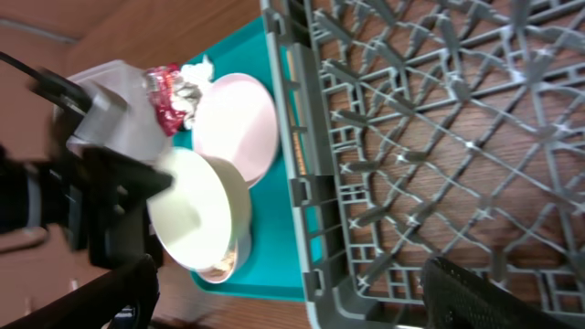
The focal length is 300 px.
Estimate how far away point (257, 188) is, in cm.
45.9
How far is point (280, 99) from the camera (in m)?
0.31
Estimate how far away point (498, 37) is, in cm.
27.5
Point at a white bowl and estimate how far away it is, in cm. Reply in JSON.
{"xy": [199, 210], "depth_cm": 32.6}
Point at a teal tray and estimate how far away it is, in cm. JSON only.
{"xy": [267, 279], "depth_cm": 45.1}
